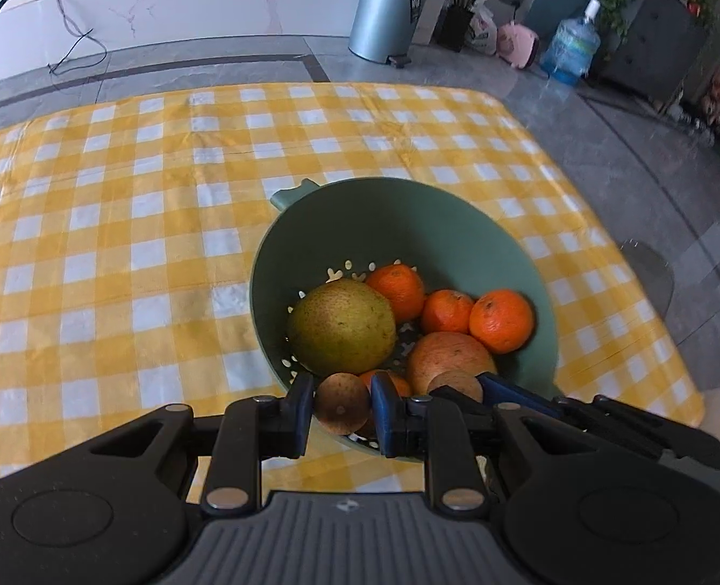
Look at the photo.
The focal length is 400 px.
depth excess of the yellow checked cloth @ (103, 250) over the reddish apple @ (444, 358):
4.3 cm
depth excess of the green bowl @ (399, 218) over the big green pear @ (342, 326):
7.1 cm
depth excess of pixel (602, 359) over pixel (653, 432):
20.5 cm
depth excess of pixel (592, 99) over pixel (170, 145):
161.8 cm
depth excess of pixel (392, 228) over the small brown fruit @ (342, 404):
17.6 cm
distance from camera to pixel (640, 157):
171.7 cm
